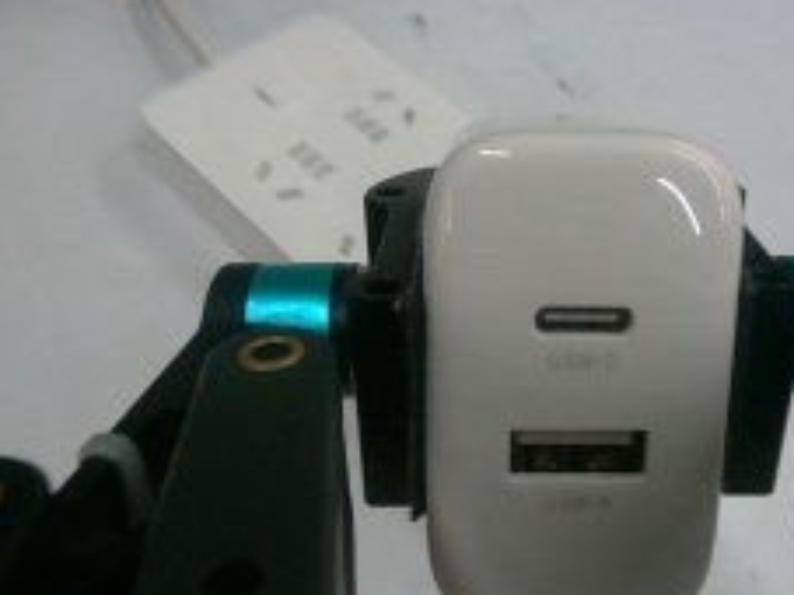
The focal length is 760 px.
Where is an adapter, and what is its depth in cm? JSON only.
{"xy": [582, 218], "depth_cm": 8.3}
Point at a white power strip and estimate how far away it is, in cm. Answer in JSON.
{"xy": [292, 124], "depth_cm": 26.9}
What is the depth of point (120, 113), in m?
0.304
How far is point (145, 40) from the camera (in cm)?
32.9
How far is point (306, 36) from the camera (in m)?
0.295
